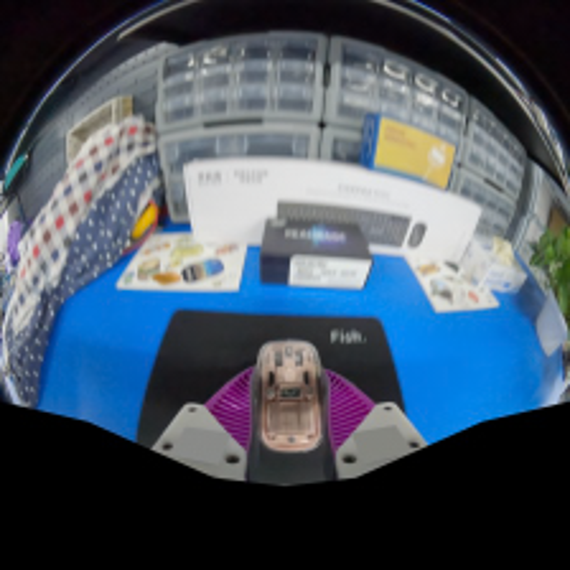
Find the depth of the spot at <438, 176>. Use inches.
Around 10.2 inches.
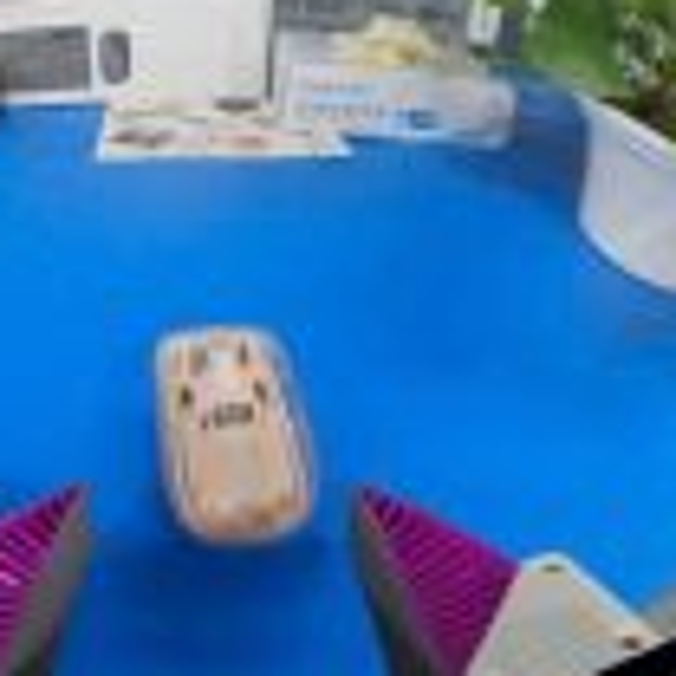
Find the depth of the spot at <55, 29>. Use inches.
Around 16.8 inches.
